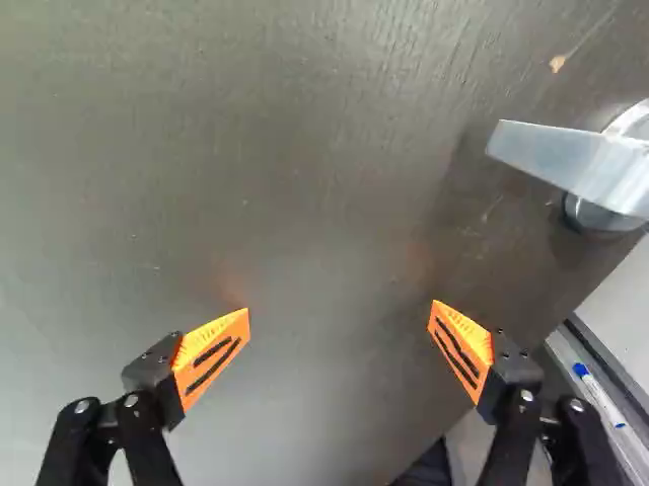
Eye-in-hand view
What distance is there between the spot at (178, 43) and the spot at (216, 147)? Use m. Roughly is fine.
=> 0.04
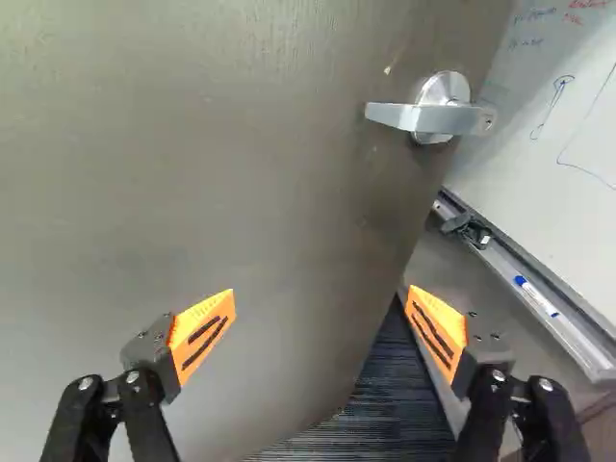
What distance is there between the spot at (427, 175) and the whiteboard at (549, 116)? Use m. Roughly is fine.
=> 0.51
